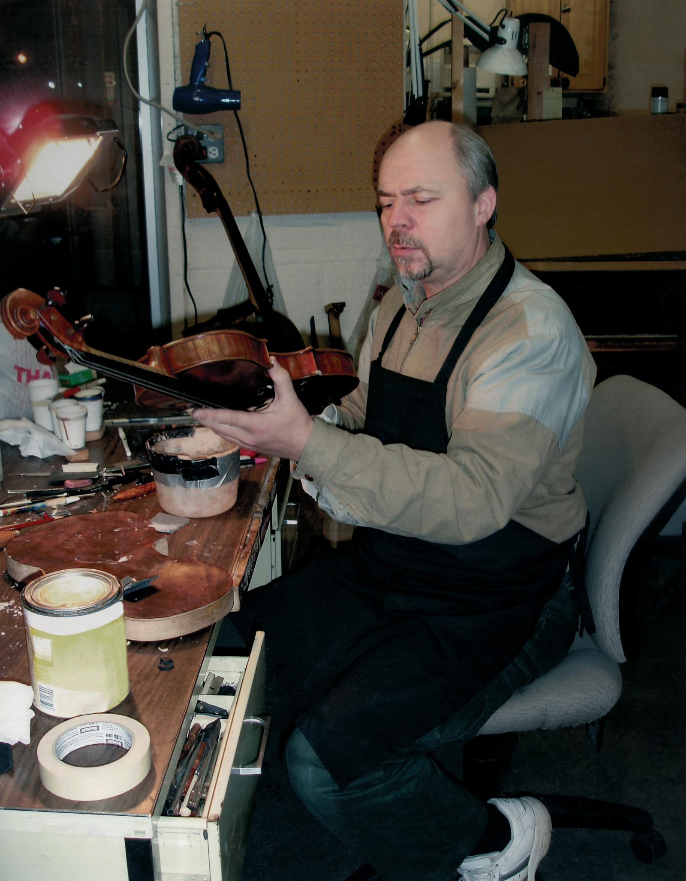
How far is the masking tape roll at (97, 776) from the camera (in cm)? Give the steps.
Opposite edges: (37, 757), (151, 757)
Actual size ~ 13.1 cm
Size in the image = 151 - 37 = 114 px
Focal length ~ 720 px
Distance from the camera = focal length * actual size / size in the image = 720 * 13.1 / 114 = 82.7 cm
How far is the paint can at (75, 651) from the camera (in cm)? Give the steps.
Opposite edges: (74, 568), (74, 715)
Actual size ~ 18.4 cm
Size in the image = 715 - 568 = 147 px
Distance from the camera = focal length * actual size / size in the image = 720 * 18.4 / 147 = 90.1 cm
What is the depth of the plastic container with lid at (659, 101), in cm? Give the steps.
Opposite edges: (659, 85), (658, 113)
Actual size ~ 11.0 cm
Size in the image = sqrt((659 - 658)**2 + (113 - 85)**2) = 28 px
Distance from the camera = focal length * actual size / size in the image = 720 * 11.0 / 28 = 282.9 cm
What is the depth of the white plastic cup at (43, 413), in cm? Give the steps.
Opposite edges: (46, 399), (49, 431)
Actual size ~ 9.2 cm
Size in the image = sqrt((49 - 46)**2 + (431 - 399)**2) = 32 px
Distance from the camera = focal length * actual size / size in the image = 720 * 9.2 / 32 = 207.0 cm
